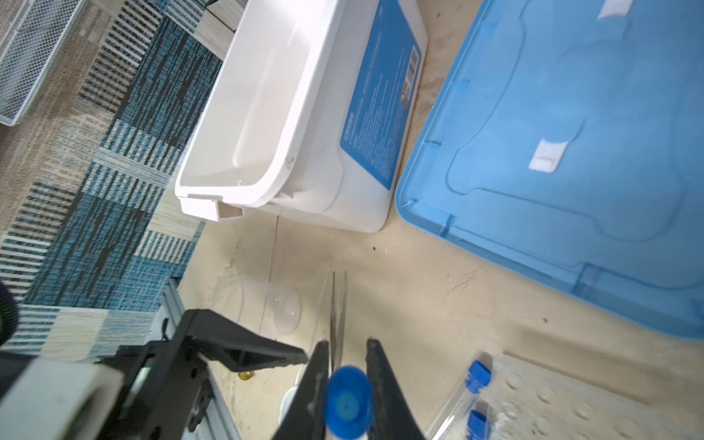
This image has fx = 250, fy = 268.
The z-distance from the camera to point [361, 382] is 2.9 in.
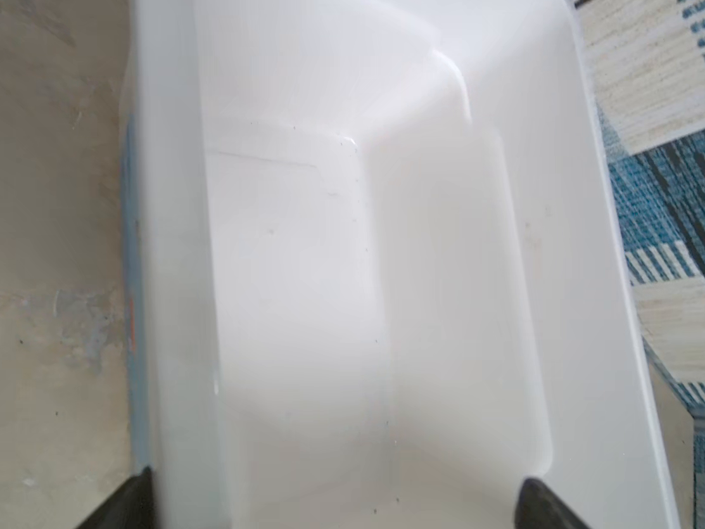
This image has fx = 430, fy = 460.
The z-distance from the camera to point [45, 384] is 8.1 in.
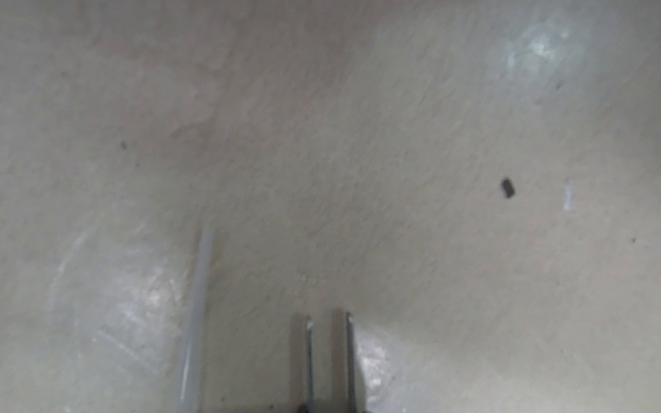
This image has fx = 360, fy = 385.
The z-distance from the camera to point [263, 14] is 2.8 in.
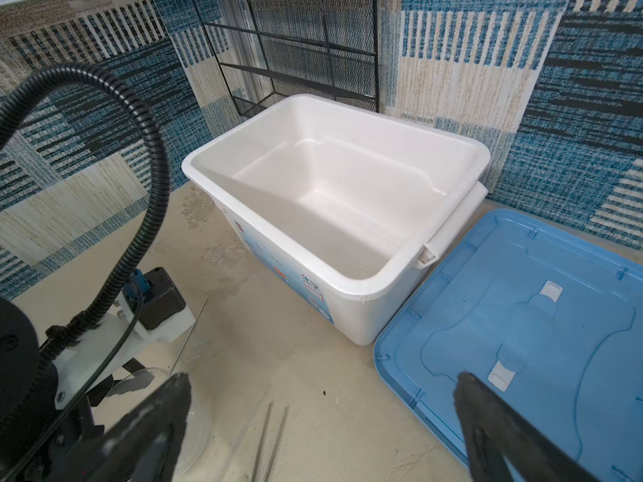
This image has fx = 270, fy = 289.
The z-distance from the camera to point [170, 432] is 3.3 in.
